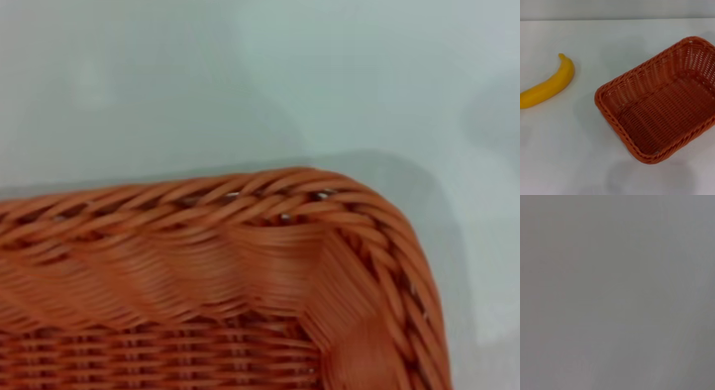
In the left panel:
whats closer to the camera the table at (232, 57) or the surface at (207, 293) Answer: the surface at (207, 293)
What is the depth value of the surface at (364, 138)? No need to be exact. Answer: around 266 mm
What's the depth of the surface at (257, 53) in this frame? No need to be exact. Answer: around 275 mm
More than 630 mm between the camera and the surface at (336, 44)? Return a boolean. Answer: false
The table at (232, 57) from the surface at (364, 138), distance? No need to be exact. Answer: around 71 mm
